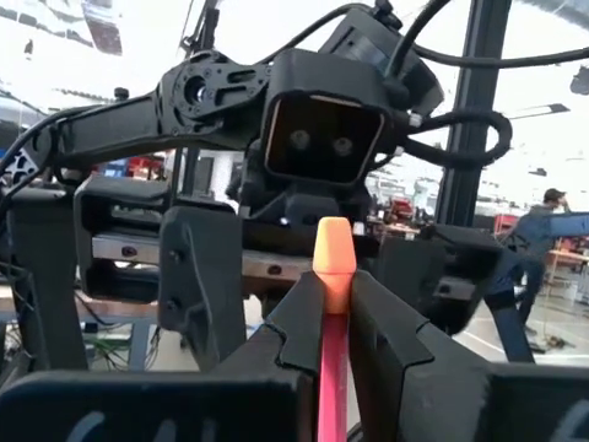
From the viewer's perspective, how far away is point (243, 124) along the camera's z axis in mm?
314

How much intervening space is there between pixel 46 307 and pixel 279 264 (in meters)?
0.26

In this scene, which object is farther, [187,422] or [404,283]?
[404,283]

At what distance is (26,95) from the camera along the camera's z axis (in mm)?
4620

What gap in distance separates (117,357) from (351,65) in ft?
8.43

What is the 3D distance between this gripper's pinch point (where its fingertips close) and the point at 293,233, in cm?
8.1

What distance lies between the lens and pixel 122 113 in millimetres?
338

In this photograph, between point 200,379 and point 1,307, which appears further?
point 1,307

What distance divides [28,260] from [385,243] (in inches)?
12.12

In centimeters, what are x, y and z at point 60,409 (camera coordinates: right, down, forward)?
(-2.1, 1.7, 3.6)

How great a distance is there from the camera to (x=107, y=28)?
4.71 m

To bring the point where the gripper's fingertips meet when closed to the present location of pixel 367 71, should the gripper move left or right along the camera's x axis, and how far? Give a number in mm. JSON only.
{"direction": "right", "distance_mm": 23}

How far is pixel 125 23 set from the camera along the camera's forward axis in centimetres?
472.5

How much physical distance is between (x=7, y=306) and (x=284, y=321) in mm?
1486

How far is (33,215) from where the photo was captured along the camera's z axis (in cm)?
33.5

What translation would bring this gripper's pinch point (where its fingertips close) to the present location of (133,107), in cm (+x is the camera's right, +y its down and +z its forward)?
(-14.7, -11.5, 22.7)

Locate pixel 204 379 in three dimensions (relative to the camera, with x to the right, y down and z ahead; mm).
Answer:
(-8, 14, 35)

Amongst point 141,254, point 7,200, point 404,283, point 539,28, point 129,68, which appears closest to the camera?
point 404,283

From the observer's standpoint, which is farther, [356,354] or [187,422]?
[356,354]

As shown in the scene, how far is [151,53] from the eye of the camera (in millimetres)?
4817

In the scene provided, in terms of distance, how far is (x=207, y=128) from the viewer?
316mm

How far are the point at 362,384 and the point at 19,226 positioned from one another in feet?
1.13

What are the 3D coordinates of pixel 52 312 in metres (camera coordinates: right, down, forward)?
(-0.208, 0.079, 0.341)

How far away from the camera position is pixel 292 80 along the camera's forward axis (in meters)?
0.17

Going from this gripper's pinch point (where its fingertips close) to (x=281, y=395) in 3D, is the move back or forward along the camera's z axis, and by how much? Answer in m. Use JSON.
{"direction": "back", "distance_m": 0.073}

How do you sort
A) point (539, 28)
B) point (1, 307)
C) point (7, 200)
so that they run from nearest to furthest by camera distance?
point (7, 200) → point (1, 307) → point (539, 28)
